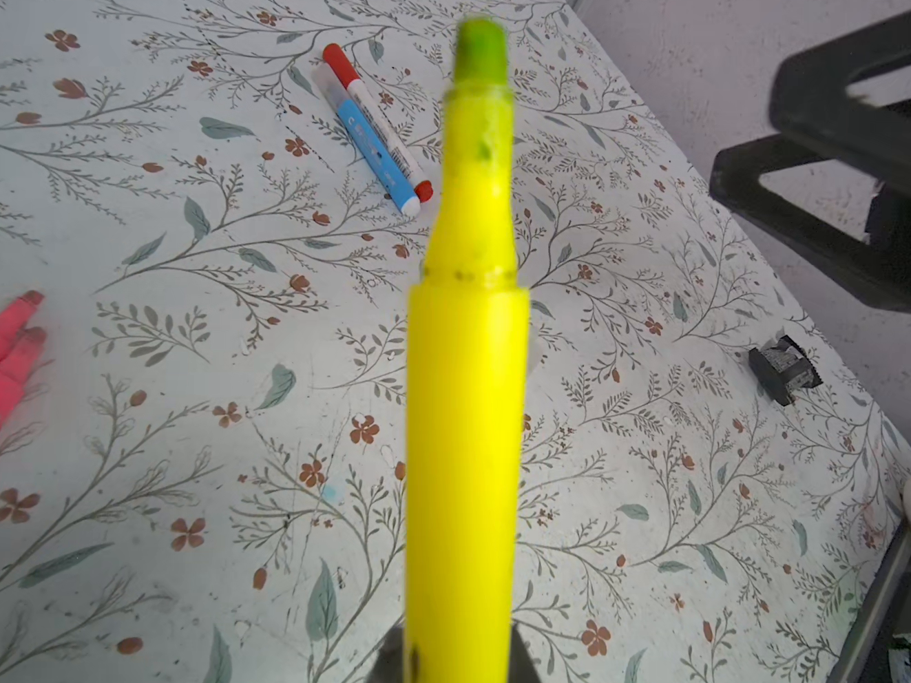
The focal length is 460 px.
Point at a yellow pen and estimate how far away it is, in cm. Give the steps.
Pixel: (469, 310)
Edge pixels: (407, 410), (521, 415)
Size in the image = √((521 - 407)² + (415 - 410)²) = 114 px
True size ≈ 1.4 cm
Distance = focal length × true size / size in the image = 460 × 1.4 / 114 = 5.6 cm
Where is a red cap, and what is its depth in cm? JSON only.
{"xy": [332, 54], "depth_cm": 36.5}
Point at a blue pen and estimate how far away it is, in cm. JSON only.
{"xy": [368, 143], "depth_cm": 34.0}
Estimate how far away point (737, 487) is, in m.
0.360
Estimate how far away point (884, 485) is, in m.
0.448
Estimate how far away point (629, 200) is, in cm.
48.2
